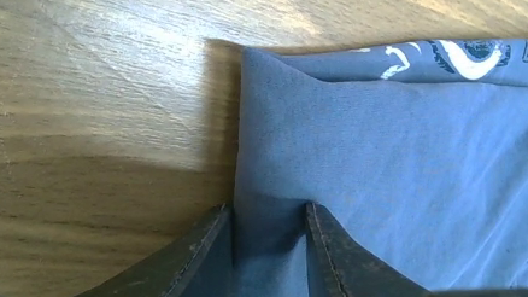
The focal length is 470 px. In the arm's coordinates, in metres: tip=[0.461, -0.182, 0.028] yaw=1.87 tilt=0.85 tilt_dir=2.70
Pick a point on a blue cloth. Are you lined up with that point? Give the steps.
Blue cloth: at (485, 163)
Going straight down, the gripper lands at: (260, 208)
Offset right in the picture ≈ 0.134 m
Offset up in the picture ≈ -0.012 m (as if seen from straight overhead; perspective puts the point's pixel above the landing spot)
Picture right, in the arm's axes = (cos(yaw), sin(yaw)) = (cos(1.87), sin(1.87)) = (-0.295, 0.956)
Picture up, in the arm's axes = (-sin(yaw), cos(yaw)) = (-0.956, -0.295)
Move = offset right · picture right + offset up · picture up = 0.134 · (-0.295, 0.956) + (-0.012) · (-0.956, -0.295) = (-0.028, 0.132) m
Target = tip + move = (0.461, -0.182) + (-0.028, 0.132) = (0.433, -0.050) m
Length of the move = √((-0.028)² + 0.132²) = 0.135 m
Lined up (within 0.02 m)? 0.135 ≥ 0.02, so no
